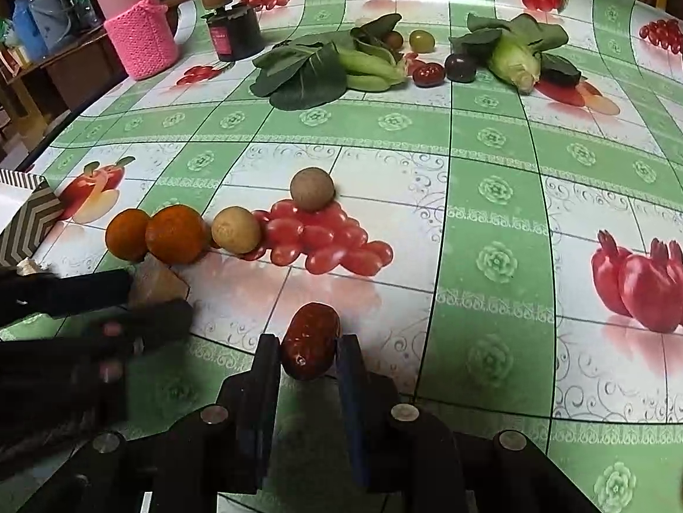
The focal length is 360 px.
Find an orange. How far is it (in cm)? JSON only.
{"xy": [125, 236], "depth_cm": 18.1}
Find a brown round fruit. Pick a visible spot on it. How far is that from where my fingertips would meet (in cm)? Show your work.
Where the fingertips would meet: at (309, 351), depth ≈ 12.9 cm
Brown round fruit: at (310, 189), depth ≈ 17.7 cm
Forward = object depth − fingertip depth = 17.7 − 12.9 = 4.8 cm
Right of the fingertips ≈ 0.1 cm
Down from the fingertips ≈ -6.8 cm
Distance = √(forward² + right² + down²) = √(4.8² + 0.1² + (-6.8)²) = 8.3 cm
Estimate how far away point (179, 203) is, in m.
0.22
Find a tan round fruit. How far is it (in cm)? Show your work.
Location: (235, 228)
Edges: (214, 218), (260, 241)
Size in pixels = √((260 − 214)² + (241 − 218)²) = 51 px
True size ≈ 2.5 cm
Distance from the camera = focal length × true size ÷ size in pixels = 360 × 2.5 ÷ 51 = 17.6 cm
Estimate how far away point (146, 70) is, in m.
0.39
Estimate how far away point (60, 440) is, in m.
0.07
